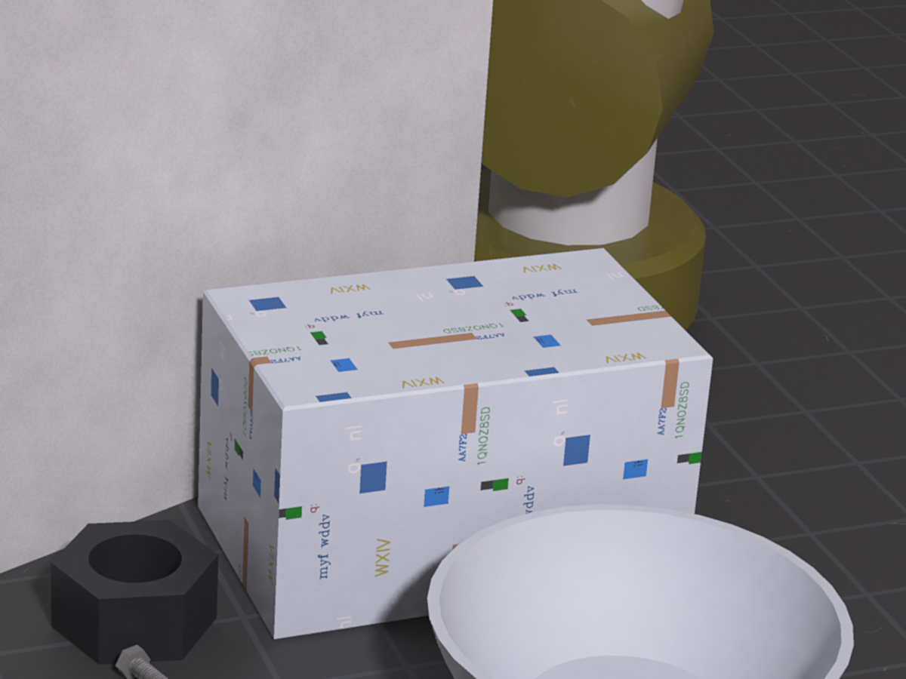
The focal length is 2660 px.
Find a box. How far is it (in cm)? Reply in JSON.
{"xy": [431, 422], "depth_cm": 70.0}
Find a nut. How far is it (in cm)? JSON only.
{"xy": [134, 590], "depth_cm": 69.3}
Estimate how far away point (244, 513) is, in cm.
72.6
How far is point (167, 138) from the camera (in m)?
0.719
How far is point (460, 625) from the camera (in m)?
0.683
